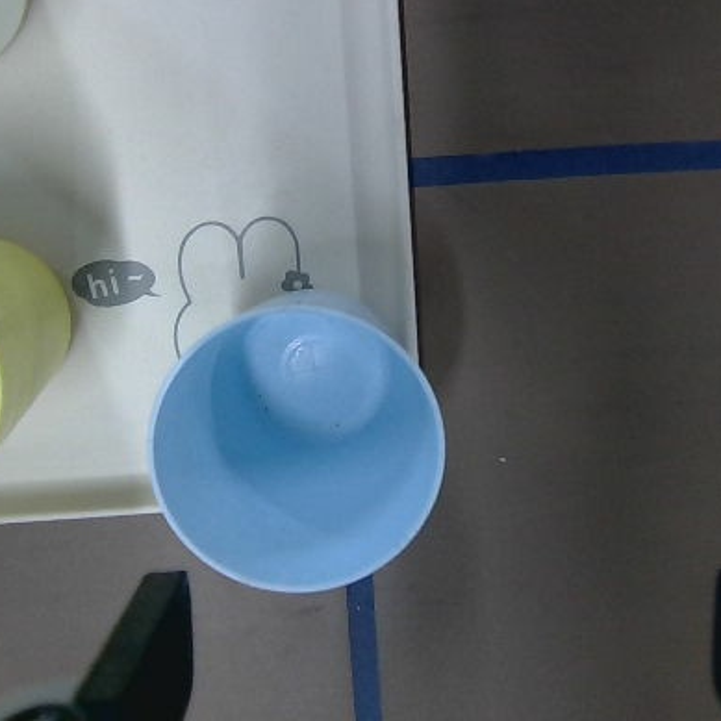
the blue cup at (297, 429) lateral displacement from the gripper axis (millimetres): left by 48
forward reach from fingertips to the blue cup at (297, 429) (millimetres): 144
